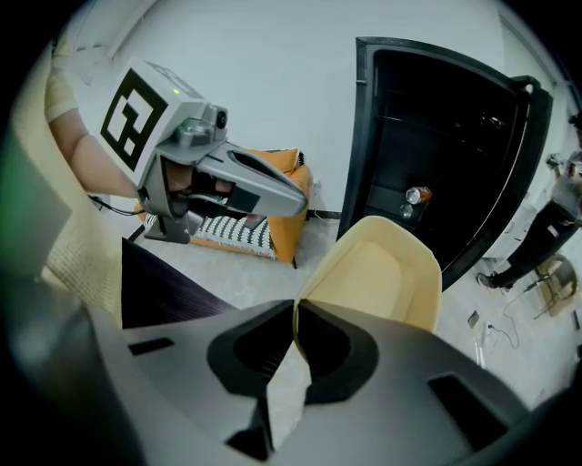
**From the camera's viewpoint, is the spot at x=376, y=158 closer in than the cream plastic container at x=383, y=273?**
no

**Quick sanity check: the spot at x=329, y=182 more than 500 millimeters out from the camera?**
yes

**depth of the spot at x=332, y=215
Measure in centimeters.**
128.7 centimeters

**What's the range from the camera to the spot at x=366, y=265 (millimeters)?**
153 millimeters

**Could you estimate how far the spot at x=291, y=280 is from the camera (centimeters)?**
90.4 centimeters

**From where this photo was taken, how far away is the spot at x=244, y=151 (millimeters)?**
128 millimeters

